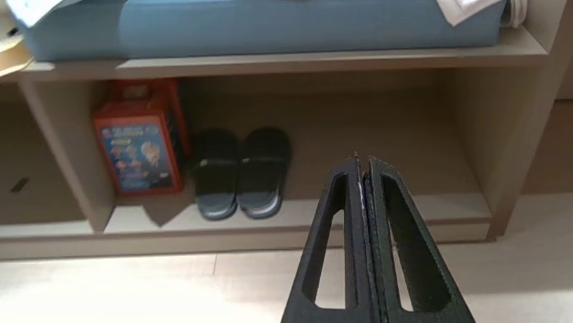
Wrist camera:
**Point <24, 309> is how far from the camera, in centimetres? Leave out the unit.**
88.5

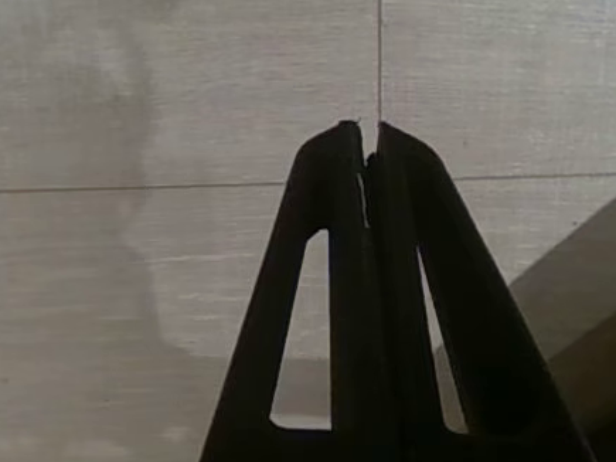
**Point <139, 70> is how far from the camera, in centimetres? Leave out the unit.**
43.3

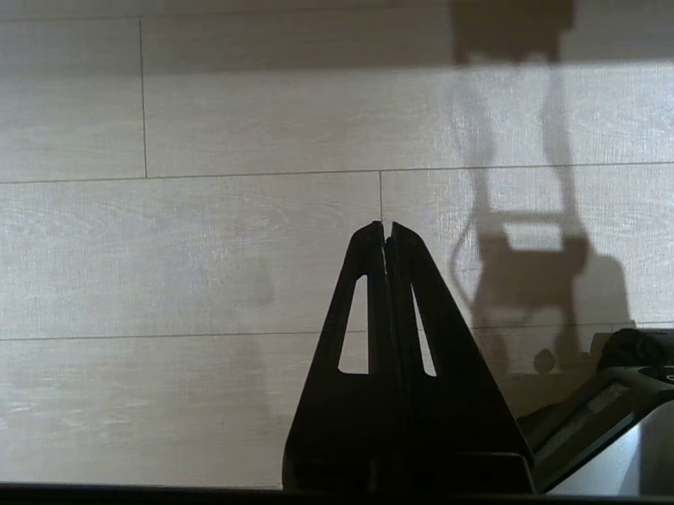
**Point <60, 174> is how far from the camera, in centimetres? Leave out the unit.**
57.1

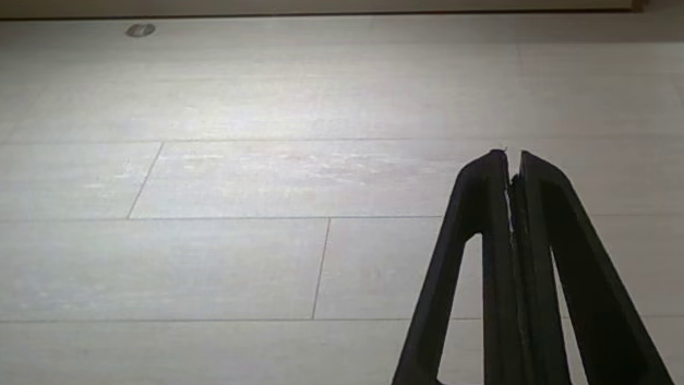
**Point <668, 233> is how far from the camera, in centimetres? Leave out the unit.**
99.6

